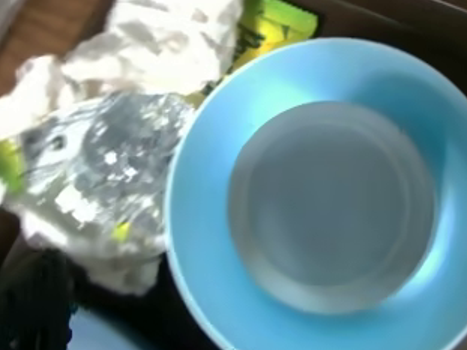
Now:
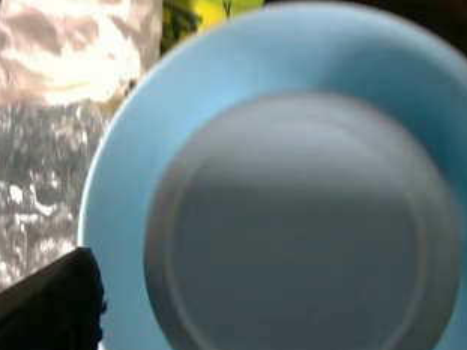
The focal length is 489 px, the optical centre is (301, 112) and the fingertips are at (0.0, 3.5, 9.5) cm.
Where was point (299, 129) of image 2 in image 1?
[332, 130]
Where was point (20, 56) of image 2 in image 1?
[129, 55]
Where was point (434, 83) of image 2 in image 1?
[436, 107]
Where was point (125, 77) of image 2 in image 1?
[206, 79]
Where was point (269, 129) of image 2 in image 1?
[313, 128]
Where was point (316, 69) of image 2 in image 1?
[349, 89]
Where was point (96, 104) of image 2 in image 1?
[180, 96]
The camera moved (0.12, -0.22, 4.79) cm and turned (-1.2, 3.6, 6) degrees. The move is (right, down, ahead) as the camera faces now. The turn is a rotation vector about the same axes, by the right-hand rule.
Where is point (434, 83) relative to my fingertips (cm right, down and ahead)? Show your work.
In image 1: (436, 107)
Lens distortion: small
Corrected for the turn = (436, 107) rotated by (1.2, -3.6, -6) degrees = (402, 85)
Disparity in x = 402 - 434 = -32 px
Pixels from centre = 402 - 301 = 101 px
Depth = (focal length * move right - pixels from centre * move ahead) / disparity = (489 * 0.12 - 101 * 4.79) / (-32) = (58.68 - 483.79) / (-32) = -425.11 / (-32) = 13.3 cm
Right of the camera = (x - centre x) * depth / focal length = (434 - 301) * 13.3 / 489 = 3.6 cm
Down from the camera = (y - centre y) * depth / focal length = (83 - 112) * 13.3 / 489 = -0.8 cm
From the fingertips = (right, down, depth) - fingertips = (3.6, -0.8, 13.3) - (0.0, 3.5, 9.5) = (3.6, -4.3, 3.8) cm
Between the fingers? no
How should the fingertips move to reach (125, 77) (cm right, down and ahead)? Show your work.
In image 1: (206, 79)
Lens distortion: small
Corrected for the turn = (206, 79) rotated by (1.2, -3.6, -6) degrees = (170, 80)
Disparity in x = 170 - 125 = 45 px
Pixels from centre = 170 - 301 = -131 px
Depth = (focal length * move right - pixels from centre * move ahead) / disparity = (489 * 0.12 - (-131) * 4.79) / 45 = (58.68 - (-627.49)) / 45 = 686.17 / 45 = 15.2 cm
Right of the camera = (x - centre x) * depth / focal length = (125 - 301) * 15.2 / 489 = -5.5 cm
Down from the camera = (y - centre y) * depth / focal length = (77 - 112) * 15.2 / 489 = -1.1 cm
From the fingertips = (right, down, depth) - fingertips = (-5.5, -1.1, 15.2) - (0.0, 3.5, 9.5) = (-5.5, -4.6, 5.7) cm
Between the fingers? no
